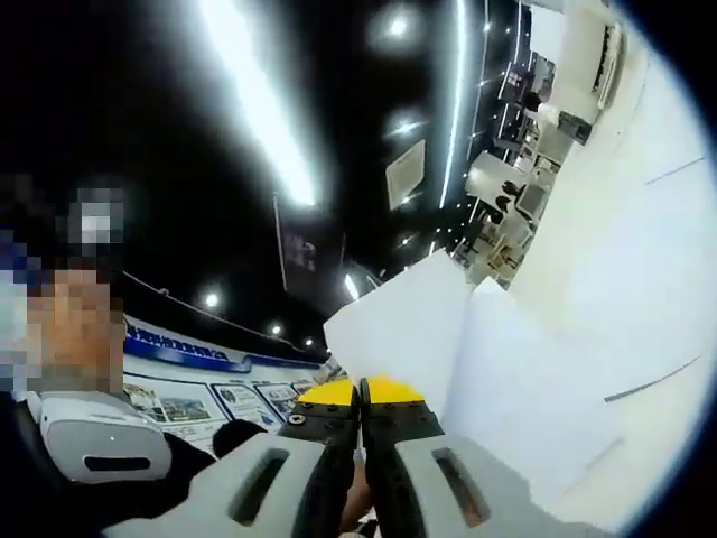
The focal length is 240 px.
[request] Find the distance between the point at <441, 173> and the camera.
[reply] 419.6 centimetres
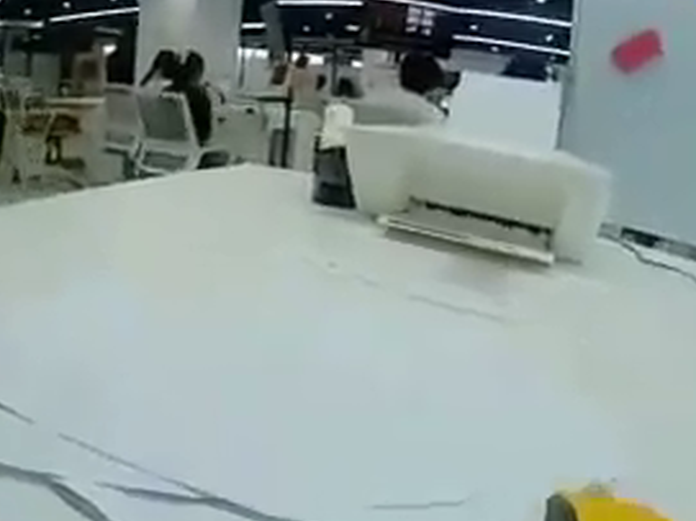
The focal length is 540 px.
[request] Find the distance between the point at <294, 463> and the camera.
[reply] 28.2 centimetres
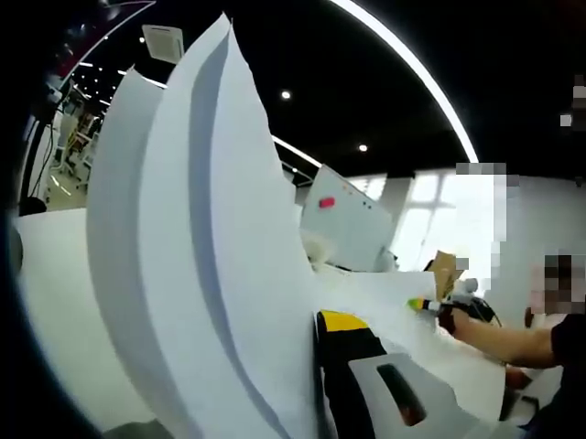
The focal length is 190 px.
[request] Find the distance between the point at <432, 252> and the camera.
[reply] 231.9 centimetres
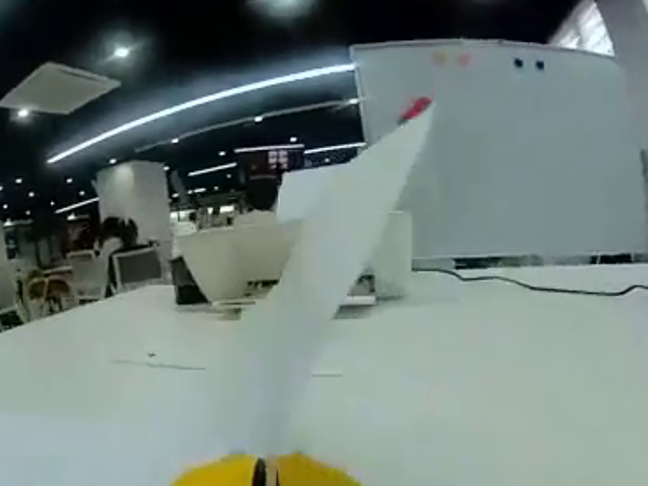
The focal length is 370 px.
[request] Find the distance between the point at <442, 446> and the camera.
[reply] 20.0 centimetres
